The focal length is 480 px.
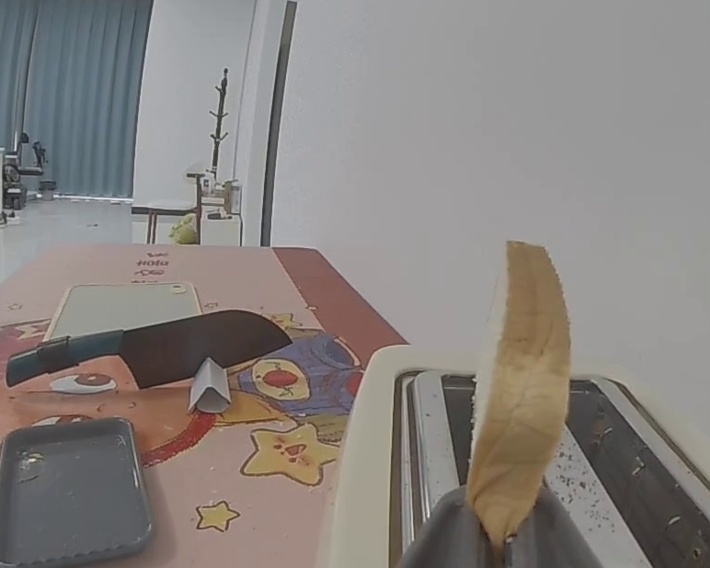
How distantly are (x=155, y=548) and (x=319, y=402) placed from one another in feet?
0.74

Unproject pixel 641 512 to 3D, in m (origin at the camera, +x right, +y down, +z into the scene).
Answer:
(0.082, 0.072, 0.120)

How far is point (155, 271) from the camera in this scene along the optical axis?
34.85 inches

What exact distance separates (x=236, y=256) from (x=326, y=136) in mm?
359

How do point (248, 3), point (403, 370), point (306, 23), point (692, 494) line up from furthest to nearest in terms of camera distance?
point (248, 3), point (306, 23), point (403, 370), point (692, 494)

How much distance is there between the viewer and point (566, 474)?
0.423ft

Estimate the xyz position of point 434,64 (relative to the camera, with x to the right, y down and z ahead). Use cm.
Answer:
(9.3, -28.7, 58.3)

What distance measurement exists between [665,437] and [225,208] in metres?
3.87

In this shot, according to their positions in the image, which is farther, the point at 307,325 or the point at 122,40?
the point at 122,40

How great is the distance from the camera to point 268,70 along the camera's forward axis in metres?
3.20

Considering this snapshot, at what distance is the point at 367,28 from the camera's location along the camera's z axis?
0.87 meters

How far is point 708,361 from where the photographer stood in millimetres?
223

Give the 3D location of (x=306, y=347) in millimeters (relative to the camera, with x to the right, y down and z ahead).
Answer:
(-62, 80, 619)

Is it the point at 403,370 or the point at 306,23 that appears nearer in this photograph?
the point at 403,370

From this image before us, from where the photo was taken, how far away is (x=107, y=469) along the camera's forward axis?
1.175 ft

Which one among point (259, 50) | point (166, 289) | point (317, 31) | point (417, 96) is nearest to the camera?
point (417, 96)

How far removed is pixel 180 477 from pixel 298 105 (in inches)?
54.07

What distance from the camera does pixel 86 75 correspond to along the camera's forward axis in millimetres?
5296

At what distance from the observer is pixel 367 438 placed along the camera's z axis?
15.9cm

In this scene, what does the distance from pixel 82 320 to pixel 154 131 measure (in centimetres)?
524.2

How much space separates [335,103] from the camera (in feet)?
3.54

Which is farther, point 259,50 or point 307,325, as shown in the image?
point 259,50

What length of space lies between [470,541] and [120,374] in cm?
51.4
